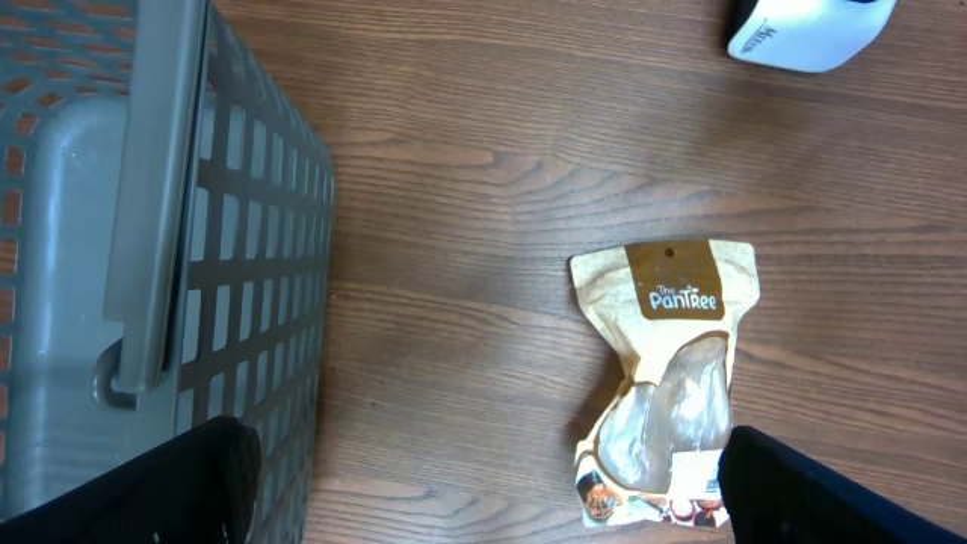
The arm's lateral step to align the jaws with the packet is 5.4 inches to the right.
The gripper's remaining advance to be level with the packet is 10.2 inches.
